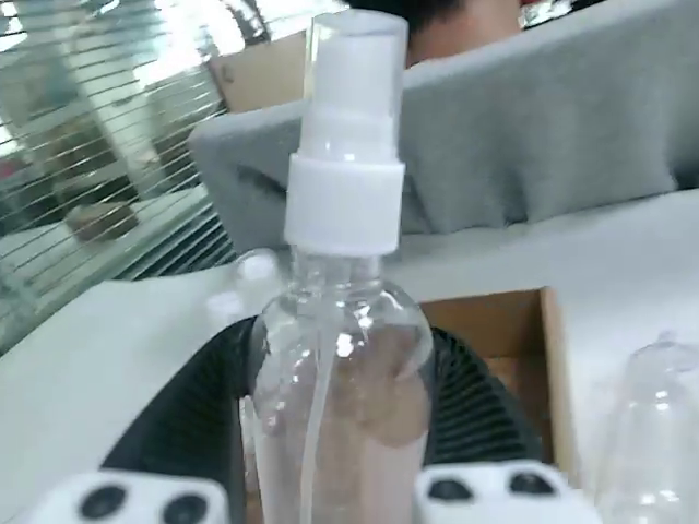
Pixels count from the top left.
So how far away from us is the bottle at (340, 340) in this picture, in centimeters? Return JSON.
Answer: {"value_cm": 10.4}
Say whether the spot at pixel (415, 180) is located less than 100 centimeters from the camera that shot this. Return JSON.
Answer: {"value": true}
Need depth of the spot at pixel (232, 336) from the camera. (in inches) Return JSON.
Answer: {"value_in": 4.7}
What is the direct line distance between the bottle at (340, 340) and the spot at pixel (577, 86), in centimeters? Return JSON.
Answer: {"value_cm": 33.0}
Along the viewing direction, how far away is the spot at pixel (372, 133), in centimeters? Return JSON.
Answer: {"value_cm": 9.4}
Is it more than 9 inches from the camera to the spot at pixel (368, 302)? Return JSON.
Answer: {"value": false}
